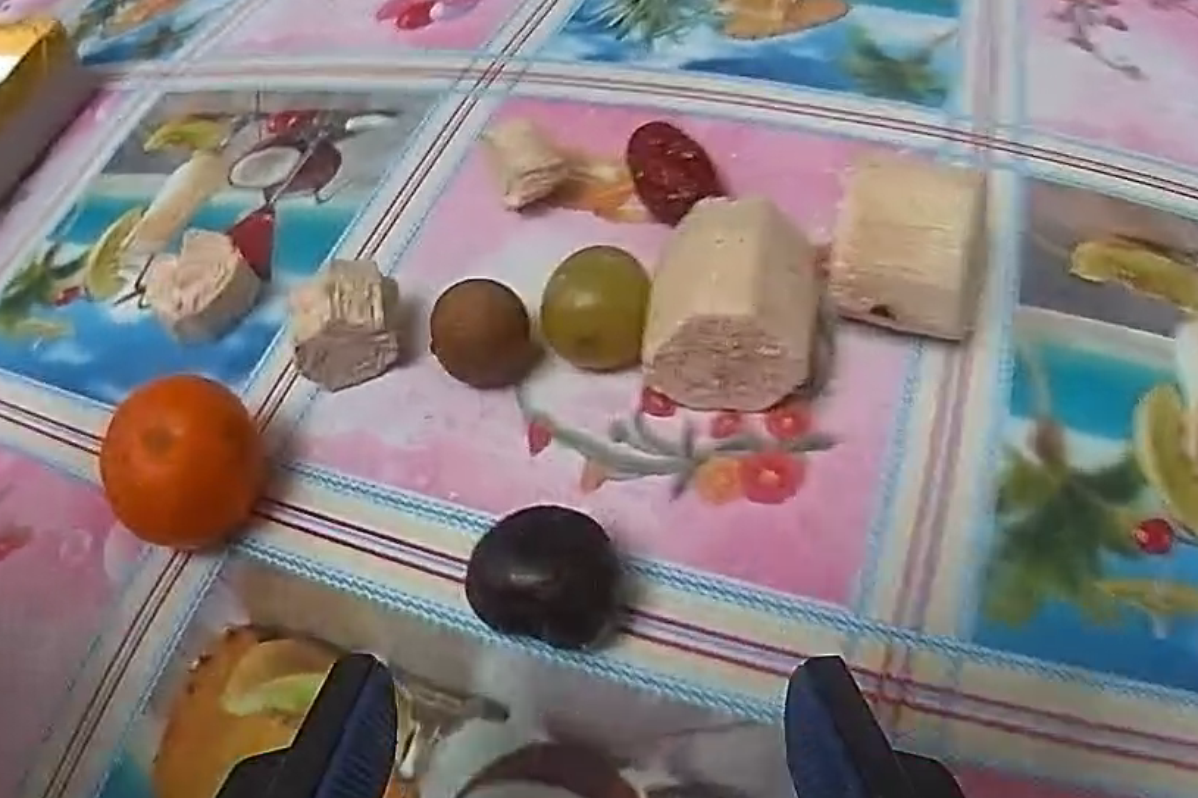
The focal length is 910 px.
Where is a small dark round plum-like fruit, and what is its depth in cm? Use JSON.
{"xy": [541, 576], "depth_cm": 14.5}
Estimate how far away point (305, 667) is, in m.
0.162
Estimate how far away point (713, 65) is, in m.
0.245
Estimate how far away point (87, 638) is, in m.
0.172
